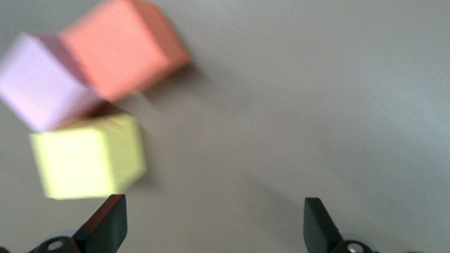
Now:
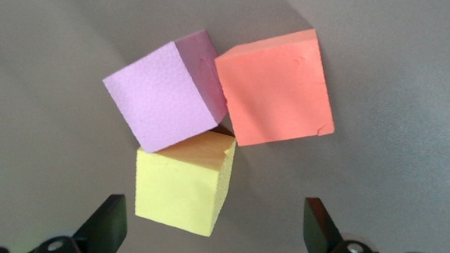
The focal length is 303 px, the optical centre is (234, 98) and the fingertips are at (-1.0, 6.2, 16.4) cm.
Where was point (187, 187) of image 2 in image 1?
[82, 154]
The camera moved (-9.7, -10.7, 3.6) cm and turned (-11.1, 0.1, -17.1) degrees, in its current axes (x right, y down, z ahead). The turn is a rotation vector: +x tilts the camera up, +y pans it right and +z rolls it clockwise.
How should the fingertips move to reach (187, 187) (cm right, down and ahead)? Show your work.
In image 1: (82, 154)
Lens distortion: small
Corrected for the turn = (82, 154) rotated by (11.1, -0.1, 17.1) degrees = (81, 49)
Shift in y = 49 − 187 = -138 px
Pixels from centre = 49 − 98 = -49 px
Depth = (focal length × move down − pixels from centre × move ahead) / shift = (303 × (-10.7) − (-49) × 3.6) / (-138) = (-3242.1 − (-176.4)) / (-138) = -3065.7 / (-138) = 22.2 cm
Right of the camera = (x − centre x) × depth / focal length = (187 − 234) × 22.2 / 303 = -3.4 cm
Down from the camera = (y − centre y) × depth / focal length = (187 − 98) × 22.2 / 303 = 6.5 cm
From the fingertips = (right, down, depth) − fingertips = (-3.4, 6.5, 22.2) − (-1.0, 6.2, 16.4) = (-2.4, 0.3, 5.8) cm
Would closing now pinch that exact spot? no
